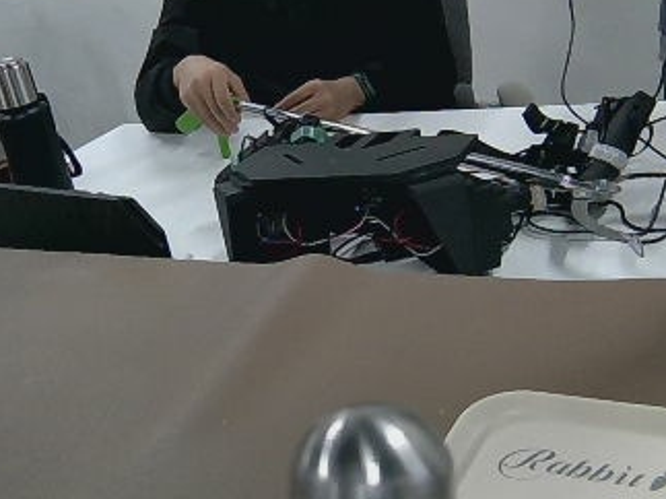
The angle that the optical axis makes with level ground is 24°.
